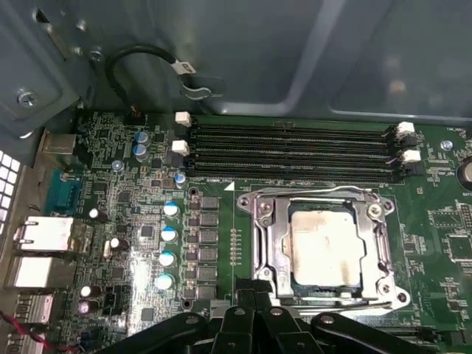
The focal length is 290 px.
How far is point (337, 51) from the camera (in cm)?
15.2
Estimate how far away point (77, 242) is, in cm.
15.6
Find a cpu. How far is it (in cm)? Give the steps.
Pixel: (324, 248)
Edge pixels: (282, 248), (363, 248)
Apparent size = 363 - 282 = 81 px
True size: about 4.9 cm
Depth = focal length * true size / apparent size = 290 * 4.9 / 81 = 17.5 cm
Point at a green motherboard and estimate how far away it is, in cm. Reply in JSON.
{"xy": [139, 243], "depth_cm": 17.5}
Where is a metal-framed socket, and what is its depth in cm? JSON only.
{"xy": [259, 243], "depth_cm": 17.5}
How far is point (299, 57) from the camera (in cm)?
15.7
